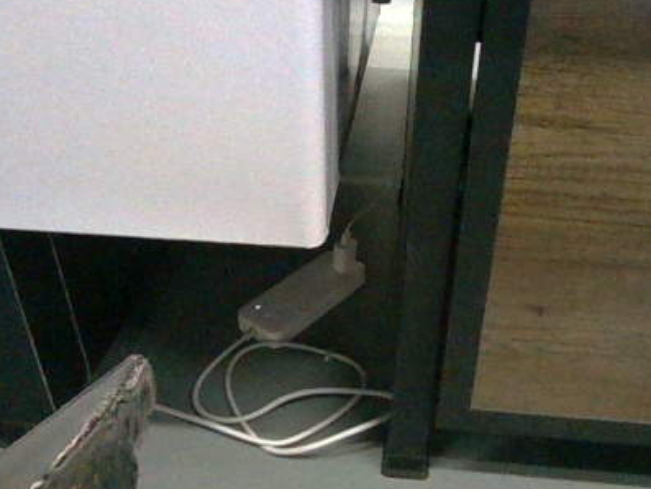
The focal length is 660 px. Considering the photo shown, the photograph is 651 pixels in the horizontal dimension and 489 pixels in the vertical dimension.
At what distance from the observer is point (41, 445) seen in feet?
0.252

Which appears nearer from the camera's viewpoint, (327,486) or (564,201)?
(564,201)

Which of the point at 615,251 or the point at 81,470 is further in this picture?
the point at 615,251

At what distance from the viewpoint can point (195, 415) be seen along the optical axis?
2.681ft

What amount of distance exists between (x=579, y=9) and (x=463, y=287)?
246mm

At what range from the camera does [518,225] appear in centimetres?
53.1

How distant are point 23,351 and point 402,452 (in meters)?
0.437

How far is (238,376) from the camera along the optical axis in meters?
0.866

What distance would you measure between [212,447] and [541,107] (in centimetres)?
54.4

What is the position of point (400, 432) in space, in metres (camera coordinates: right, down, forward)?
(0.085, 0.210, 0.727)

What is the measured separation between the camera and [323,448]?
77.8cm

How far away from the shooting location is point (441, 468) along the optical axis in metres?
0.744

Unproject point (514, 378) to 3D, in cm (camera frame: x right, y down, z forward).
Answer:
(18.3, 13.0, 62.7)

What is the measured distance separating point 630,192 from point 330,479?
0.456m

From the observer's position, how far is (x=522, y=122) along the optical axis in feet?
1.591

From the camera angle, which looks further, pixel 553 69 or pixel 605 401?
pixel 605 401

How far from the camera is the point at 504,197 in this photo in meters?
0.520
